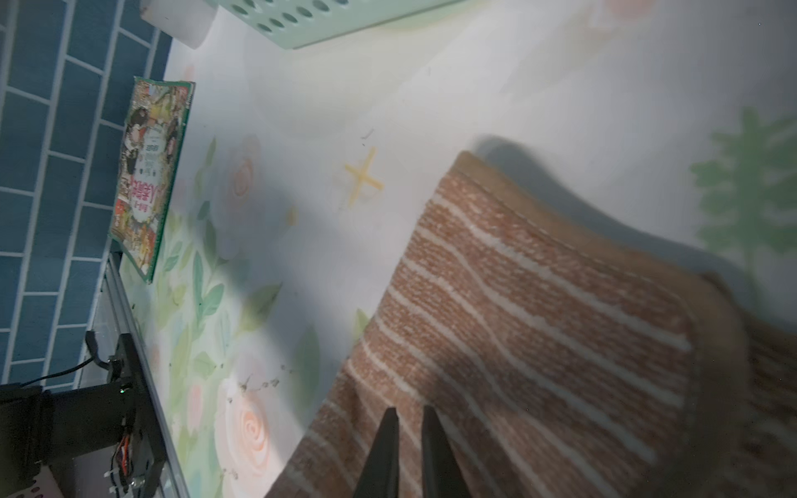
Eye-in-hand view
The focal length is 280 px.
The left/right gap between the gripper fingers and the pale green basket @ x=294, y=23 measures 2.5 inches to the left.
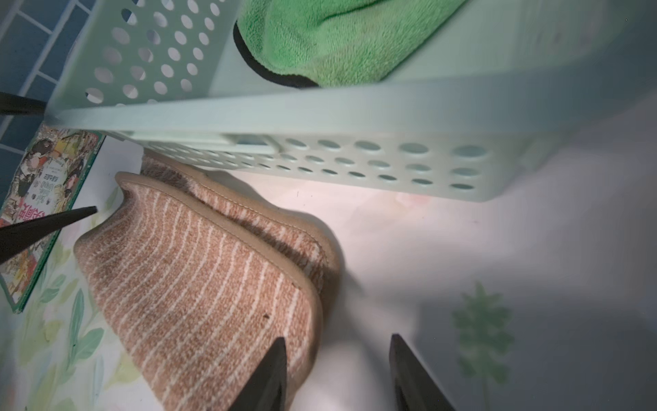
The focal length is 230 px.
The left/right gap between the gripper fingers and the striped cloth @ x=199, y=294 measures 3.4 inches to the left.
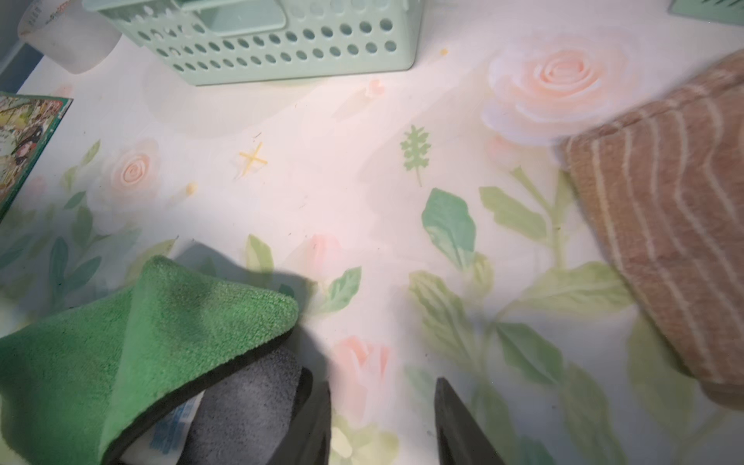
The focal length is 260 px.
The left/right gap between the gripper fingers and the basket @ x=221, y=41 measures 4.9 inches to the left.
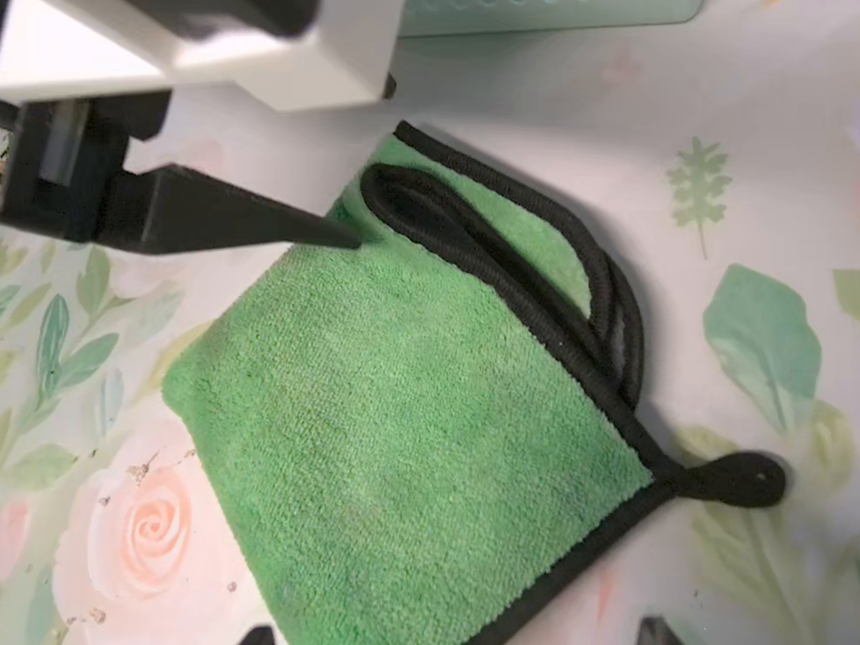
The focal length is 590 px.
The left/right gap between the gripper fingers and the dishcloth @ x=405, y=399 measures 0.5 inches to the left.
